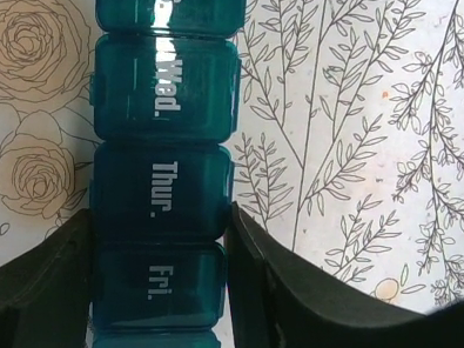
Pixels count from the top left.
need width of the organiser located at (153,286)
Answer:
Best guess: 3 cm.
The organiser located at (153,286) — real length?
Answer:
I'd guess 4 cm.
